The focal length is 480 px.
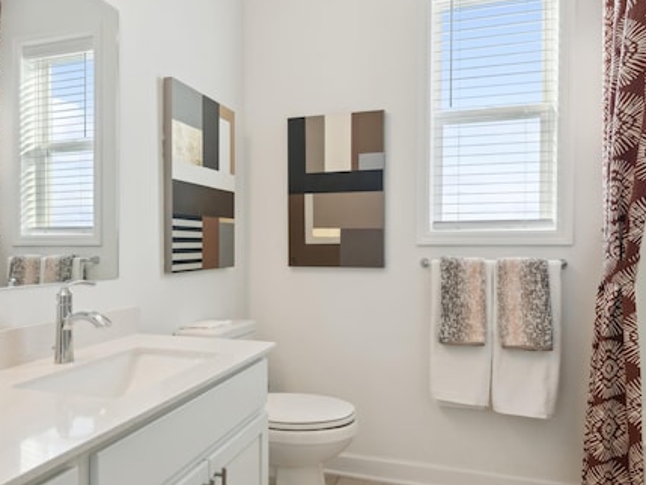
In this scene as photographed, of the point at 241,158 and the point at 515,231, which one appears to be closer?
the point at 515,231

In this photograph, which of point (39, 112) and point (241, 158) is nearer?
point (39, 112)

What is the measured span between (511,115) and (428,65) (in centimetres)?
45

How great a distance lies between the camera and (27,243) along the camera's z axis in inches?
52.0

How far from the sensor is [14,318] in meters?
1.29

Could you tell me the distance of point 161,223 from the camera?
1.89m

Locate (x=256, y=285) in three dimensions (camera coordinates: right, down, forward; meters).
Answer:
(-0.35, 0.23, 2.53)

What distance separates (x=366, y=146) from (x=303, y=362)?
3.70 ft

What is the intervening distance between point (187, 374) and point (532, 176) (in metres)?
1.73

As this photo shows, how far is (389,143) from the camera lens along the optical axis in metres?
2.32

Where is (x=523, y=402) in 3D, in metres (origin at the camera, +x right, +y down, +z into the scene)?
(0.86, 0.69, 2.02)

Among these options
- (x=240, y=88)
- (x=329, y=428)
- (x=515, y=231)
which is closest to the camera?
(x=329, y=428)

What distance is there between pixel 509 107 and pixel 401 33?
62 cm

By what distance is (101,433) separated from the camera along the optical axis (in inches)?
31.5

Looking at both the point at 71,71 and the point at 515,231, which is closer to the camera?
the point at 71,71

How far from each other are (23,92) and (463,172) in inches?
68.9

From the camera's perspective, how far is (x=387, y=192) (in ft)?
7.59

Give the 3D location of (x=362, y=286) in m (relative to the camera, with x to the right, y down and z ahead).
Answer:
(0.19, 0.22, 2.35)

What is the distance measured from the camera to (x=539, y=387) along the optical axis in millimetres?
1991

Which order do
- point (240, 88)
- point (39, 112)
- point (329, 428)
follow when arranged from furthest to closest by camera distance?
point (240, 88), point (329, 428), point (39, 112)

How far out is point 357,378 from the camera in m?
2.35

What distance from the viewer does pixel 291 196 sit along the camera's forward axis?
8.02ft

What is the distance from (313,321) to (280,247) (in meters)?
0.42
